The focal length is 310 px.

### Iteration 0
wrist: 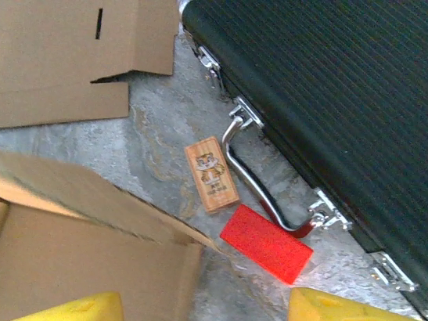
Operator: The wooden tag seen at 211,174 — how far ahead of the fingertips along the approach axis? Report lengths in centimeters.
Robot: 16.1 cm.

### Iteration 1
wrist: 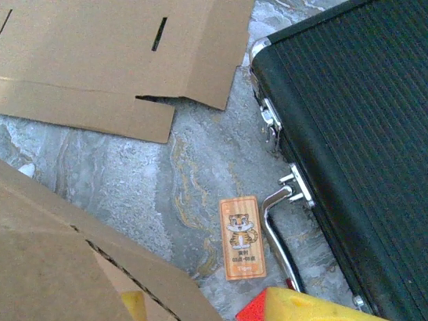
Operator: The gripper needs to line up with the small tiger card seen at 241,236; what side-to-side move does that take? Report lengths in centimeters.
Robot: 2.8 cm to the right.
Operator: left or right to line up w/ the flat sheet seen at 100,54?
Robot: Left.
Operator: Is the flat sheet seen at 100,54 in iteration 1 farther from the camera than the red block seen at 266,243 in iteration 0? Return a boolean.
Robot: True
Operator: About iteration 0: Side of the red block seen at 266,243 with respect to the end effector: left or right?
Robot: Right.
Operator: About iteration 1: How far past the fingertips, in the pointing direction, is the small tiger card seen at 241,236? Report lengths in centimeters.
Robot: 11.8 cm.
